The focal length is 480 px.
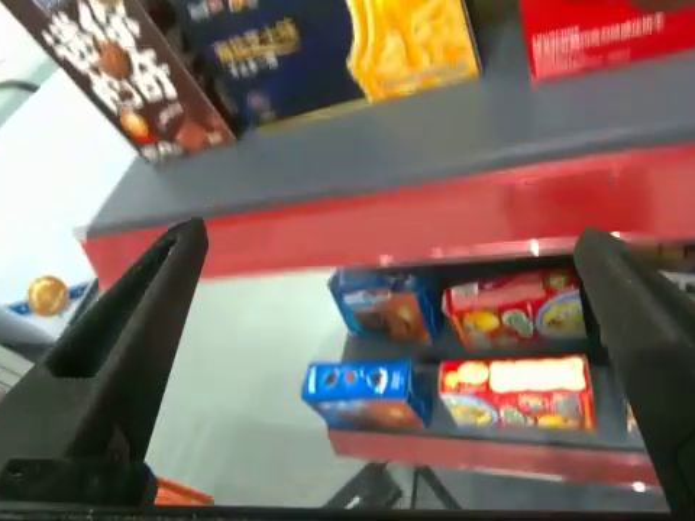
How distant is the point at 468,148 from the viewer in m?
0.236

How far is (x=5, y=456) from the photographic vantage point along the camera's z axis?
0.065 metres

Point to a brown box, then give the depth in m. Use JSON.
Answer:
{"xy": [122, 65], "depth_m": 0.310}

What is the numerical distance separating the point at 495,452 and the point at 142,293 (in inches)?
21.05

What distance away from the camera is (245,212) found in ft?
0.955

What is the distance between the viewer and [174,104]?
0.330 metres

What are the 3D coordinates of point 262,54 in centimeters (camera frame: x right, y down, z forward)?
(-5.1, -12.4, 28.9)

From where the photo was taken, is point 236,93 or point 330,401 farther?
point 330,401

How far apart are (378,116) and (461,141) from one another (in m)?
0.066

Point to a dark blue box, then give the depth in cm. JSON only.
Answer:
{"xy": [325, 51], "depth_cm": 27.9}

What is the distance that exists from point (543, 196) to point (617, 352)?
127 millimetres

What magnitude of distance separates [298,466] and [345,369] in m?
0.688

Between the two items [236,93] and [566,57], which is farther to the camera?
[236,93]

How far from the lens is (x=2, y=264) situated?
1456 mm

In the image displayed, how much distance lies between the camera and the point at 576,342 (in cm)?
55.1

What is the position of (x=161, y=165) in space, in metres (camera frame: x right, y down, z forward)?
(-0.144, -0.074, 0.373)

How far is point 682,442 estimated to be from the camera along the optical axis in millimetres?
81

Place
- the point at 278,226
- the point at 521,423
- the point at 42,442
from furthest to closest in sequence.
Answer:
the point at 521,423
the point at 278,226
the point at 42,442

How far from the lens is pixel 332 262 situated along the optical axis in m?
0.277
